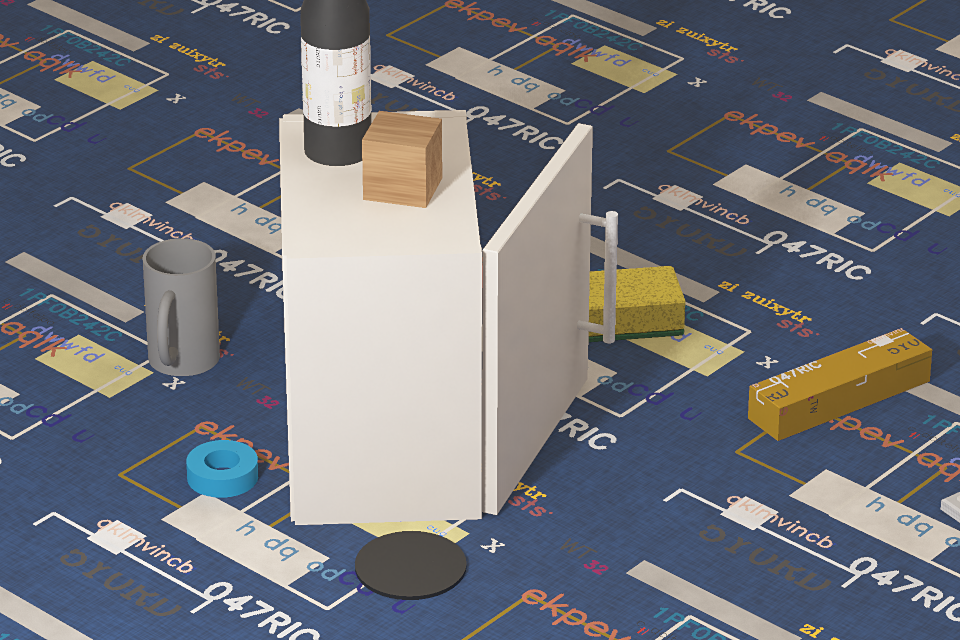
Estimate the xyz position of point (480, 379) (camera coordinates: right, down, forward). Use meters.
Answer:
(0.000, 0.051, 3.106)

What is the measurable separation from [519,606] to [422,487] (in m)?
0.156

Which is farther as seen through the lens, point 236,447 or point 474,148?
point 474,148

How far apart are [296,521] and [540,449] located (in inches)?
9.65

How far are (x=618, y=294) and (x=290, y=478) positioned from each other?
0.436 meters

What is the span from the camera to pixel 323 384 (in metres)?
3.100

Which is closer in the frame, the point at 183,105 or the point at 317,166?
the point at 317,166

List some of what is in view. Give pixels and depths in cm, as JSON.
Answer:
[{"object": "block", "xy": [402, 159], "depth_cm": 308.4}]

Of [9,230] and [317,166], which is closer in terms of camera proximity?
[317,166]

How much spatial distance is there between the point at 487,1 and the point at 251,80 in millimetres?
316

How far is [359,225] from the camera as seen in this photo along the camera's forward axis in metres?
3.079

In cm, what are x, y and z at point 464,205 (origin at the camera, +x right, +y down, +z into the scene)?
(-1.3, -9.9, 310.8)

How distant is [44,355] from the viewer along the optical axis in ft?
11.191

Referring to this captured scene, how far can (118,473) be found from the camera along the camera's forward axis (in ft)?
10.643

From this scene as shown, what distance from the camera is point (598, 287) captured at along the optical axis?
11.292 feet

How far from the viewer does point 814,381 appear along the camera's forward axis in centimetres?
330.6

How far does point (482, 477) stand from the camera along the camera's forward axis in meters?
3.169

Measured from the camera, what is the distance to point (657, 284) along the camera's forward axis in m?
3.446
